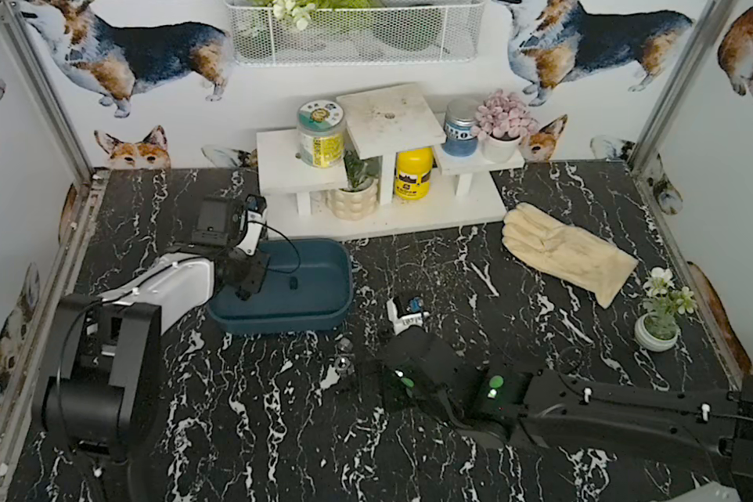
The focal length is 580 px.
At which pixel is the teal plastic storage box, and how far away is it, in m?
(307, 286), 1.054 m
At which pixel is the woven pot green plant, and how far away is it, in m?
(358, 200), 1.081 m
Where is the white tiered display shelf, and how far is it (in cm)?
(396, 169), 109.9 cm
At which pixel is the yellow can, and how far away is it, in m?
(415, 167), 1.095 m
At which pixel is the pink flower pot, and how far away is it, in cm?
(501, 124), 94.6 cm
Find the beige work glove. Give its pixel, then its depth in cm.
(585, 261), 108.4 cm
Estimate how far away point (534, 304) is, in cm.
102.7
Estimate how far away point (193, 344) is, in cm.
98.2
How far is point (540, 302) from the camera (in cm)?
103.2
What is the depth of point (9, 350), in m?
0.991
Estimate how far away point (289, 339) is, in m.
0.987
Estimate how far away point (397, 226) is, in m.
1.125
